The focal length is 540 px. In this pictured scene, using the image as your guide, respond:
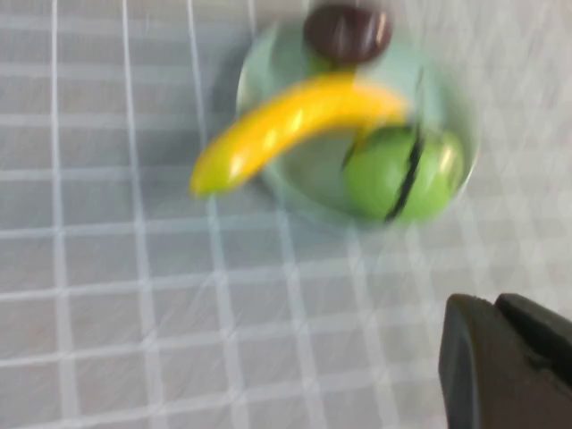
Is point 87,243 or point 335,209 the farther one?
point 335,209

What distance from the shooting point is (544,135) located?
47.3 cm

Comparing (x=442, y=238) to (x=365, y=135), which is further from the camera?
(x=442, y=238)

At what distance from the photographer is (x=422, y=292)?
394 millimetres

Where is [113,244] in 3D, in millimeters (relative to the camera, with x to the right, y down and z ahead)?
(-110, 11, 352)

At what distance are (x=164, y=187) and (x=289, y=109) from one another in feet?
0.329

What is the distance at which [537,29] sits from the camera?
521 mm

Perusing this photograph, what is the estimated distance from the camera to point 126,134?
0.379 m

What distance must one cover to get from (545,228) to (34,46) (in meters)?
0.411

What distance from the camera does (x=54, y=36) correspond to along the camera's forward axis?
15.54 inches

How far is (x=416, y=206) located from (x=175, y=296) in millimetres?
164

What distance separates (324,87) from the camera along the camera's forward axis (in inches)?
14.83

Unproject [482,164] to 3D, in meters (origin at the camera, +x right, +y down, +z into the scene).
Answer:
(0.163, -0.051, 0.446)

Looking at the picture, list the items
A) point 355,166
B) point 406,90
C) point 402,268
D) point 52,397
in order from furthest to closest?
point 406,90
point 402,268
point 355,166
point 52,397

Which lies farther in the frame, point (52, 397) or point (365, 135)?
point (365, 135)

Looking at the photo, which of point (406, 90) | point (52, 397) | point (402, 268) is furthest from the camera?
point (406, 90)

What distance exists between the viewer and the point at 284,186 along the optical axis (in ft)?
1.262

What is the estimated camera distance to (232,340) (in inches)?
13.80

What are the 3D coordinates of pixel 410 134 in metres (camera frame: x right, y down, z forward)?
(0.079, -0.057, 0.338)

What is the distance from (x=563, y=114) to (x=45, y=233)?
43.7 cm

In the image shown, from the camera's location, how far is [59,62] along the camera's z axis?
388mm

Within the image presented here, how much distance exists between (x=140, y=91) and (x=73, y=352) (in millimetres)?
187

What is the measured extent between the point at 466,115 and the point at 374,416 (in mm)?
246
